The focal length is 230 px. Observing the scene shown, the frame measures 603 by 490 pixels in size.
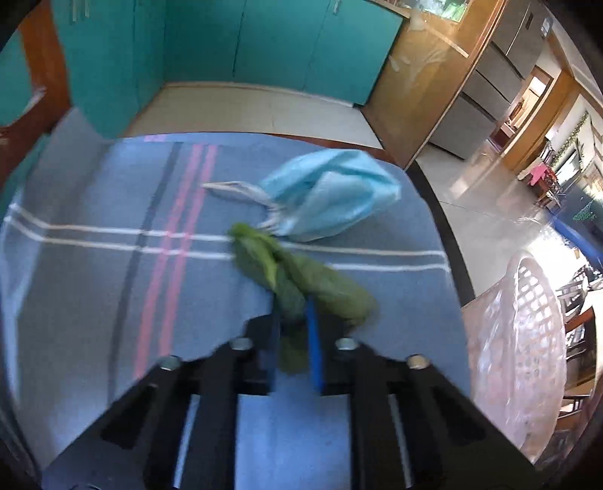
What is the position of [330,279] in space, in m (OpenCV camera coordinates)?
(0.022, 0.021, 0.128)

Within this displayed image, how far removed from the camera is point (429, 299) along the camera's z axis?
147 mm

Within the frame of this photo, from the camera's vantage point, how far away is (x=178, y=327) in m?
0.110

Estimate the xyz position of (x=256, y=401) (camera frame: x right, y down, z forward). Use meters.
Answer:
(-0.018, 0.082, 0.098)

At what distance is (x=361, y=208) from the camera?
0.118m

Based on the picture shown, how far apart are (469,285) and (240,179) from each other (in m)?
1.007

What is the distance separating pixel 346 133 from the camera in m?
1.085

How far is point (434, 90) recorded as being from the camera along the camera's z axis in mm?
698

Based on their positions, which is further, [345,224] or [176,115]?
[176,115]

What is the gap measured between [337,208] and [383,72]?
4.822ft

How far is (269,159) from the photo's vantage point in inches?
7.07

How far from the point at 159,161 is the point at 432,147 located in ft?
5.812

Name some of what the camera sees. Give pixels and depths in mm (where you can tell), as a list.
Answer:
- blue striped tablecloth (113, 234): 127 mm
- crumpled green leaf-like scrap (302, 275): 123 mm
- light blue face mask (332, 196): 115 mm
- steel fridge (498, 75)
- pale pink lattice basket (528, 339)
- wooden partition (426, 75): 724 mm

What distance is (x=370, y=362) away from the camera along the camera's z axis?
0.066 m

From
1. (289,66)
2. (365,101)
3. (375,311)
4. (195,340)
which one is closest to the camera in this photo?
(195,340)

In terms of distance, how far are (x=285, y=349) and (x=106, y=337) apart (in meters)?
0.106

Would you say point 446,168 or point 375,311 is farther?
point 446,168

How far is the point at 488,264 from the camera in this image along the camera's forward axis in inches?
35.35
